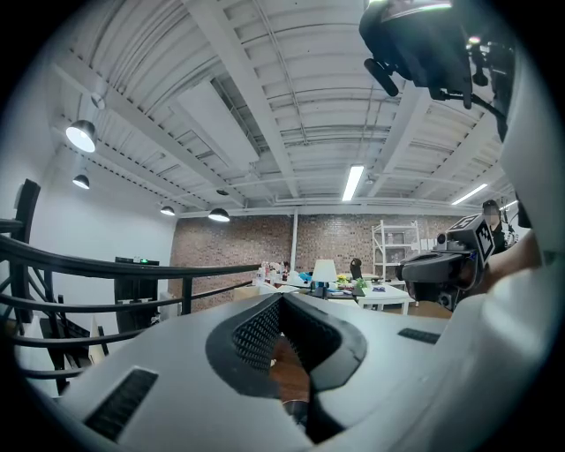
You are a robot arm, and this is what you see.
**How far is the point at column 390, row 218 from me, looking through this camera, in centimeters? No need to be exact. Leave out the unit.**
381

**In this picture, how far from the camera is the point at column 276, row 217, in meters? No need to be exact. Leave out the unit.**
4.43

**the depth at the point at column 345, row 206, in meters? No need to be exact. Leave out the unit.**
4.14

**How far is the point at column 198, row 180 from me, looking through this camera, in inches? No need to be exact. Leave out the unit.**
133

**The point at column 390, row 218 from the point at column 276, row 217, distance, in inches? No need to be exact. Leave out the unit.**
154

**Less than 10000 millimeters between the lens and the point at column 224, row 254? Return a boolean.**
true

